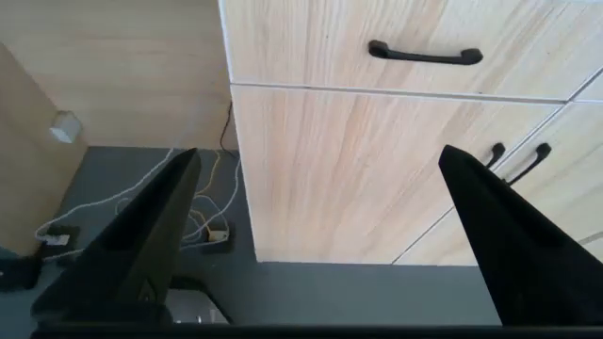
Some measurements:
What's the z-distance of the spot at column 547, row 20 from the camera? Answer: 31.9 centimetres.
Is the spot at column 203, row 245 more remote from the camera than the spot at column 340, row 150? Answer: Yep.
Order the spot at column 538, row 152 and the spot at column 249, row 45 by distance to the camera: which is closest? Answer: The spot at column 249, row 45.
Find the difference in distance from the camera, the spot at column 147, row 133 versus the spot at column 577, row 56. Answer: 93.9 centimetres.
Now find how far the spot at column 147, row 133 is from the spot at column 249, row 45. Answer: 113.7 centimetres.
